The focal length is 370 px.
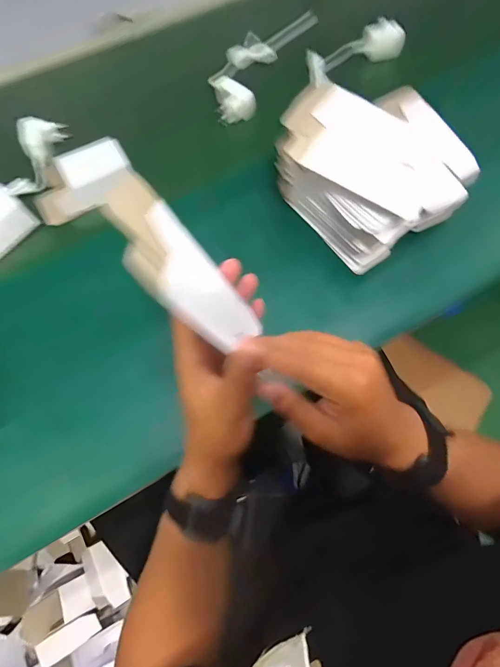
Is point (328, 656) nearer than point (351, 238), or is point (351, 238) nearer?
point (328, 656)

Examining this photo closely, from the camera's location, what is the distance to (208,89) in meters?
0.632

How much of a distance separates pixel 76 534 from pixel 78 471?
29.1cm

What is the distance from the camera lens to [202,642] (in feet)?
1.034

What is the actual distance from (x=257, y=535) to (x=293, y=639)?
0.250ft

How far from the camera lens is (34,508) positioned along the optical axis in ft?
1.619

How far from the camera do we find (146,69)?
0.624 m

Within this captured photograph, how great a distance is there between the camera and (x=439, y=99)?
108.9 cm

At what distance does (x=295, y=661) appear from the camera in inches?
9.93

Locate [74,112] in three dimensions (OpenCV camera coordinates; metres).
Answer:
(-0.304, -0.382, 0.639)

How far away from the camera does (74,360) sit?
23.66 inches

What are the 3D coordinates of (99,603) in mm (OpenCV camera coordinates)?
(-293, 523, 716)

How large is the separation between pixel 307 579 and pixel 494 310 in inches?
45.26

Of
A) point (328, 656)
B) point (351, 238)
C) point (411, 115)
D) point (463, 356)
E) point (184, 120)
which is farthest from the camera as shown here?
point (463, 356)

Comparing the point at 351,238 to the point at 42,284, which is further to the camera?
the point at 42,284

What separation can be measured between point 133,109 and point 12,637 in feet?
3.530

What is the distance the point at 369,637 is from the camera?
291mm

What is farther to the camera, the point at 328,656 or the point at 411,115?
the point at 411,115

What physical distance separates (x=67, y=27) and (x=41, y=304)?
2.369ft

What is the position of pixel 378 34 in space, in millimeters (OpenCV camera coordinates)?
(225, -524, 648)

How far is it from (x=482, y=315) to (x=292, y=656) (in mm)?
1219

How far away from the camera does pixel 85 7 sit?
829mm

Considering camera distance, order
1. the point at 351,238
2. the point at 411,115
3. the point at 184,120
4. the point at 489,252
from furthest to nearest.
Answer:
the point at 489,252, the point at 184,120, the point at 411,115, the point at 351,238
